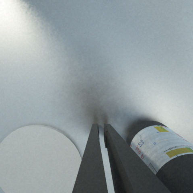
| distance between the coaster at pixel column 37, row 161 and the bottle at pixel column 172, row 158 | 13.0 cm |
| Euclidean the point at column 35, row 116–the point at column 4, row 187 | 8.8 cm |
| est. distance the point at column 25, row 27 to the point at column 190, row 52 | 16.1 cm |
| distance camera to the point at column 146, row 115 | 16.9 cm |
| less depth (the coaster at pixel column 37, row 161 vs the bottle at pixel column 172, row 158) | the bottle |
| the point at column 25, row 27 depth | 14.7 cm |
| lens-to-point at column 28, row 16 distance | 14.6 cm |
